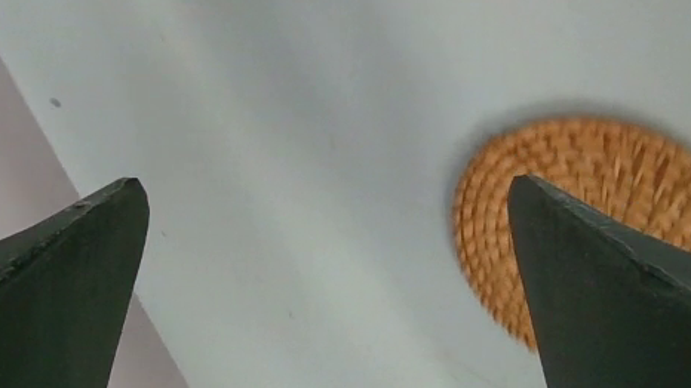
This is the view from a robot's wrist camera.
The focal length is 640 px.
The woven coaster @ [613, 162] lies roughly 0.12 m from the fingertips.
